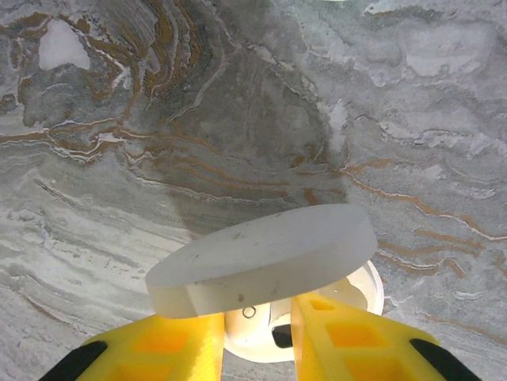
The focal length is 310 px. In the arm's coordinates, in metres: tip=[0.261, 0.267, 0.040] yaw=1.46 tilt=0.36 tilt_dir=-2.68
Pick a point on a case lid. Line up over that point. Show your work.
Case lid: pixel (286, 254)
Spot straight below the gripper: (258, 308)
Gap right in the picture ≈ 0.011 m
Gap up in the picture ≈ 0.026 m
Picture right, in the arm's axes = (cos(yaw), sin(yaw)) = (cos(1.46), sin(1.46)) = (0.111, 0.994)
Picture up, in the arm's axes = (-sin(yaw), cos(yaw)) = (-0.994, 0.111)
Move = gap right × picture right + gap up × picture up = 0.011 × (0.111, 0.994) + 0.026 × (-0.994, 0.111) = (-0.025, 0.014) m
Goal = tip + move = (0.261, 0.267) + (-0.025, 0.014) = (0.236, 0.281) m
Distance to move = √((-0.025)² + 0.014²) = 0.029 m
Lined up already (within 0.02 m)? 0.029 ≥ 0.02, so no
